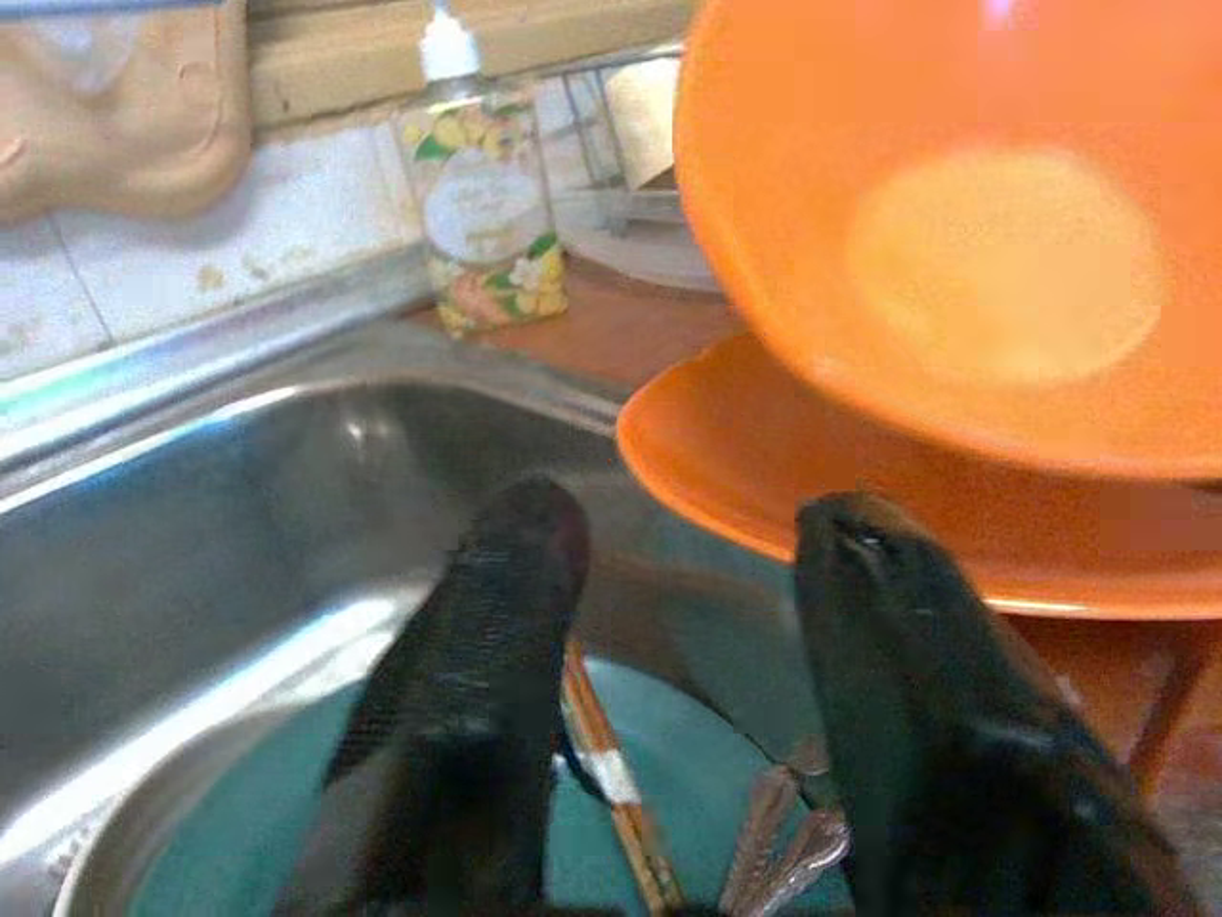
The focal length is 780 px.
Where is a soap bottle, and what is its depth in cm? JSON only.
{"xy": [468, 144], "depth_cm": 39.1}
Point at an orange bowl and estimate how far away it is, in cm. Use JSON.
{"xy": [951, 201], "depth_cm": 23.4}
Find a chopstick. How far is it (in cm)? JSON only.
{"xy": [638, 835], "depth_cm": 29.8}
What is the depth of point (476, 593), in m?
0.073
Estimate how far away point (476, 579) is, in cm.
7.5
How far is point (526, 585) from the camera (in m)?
0.075
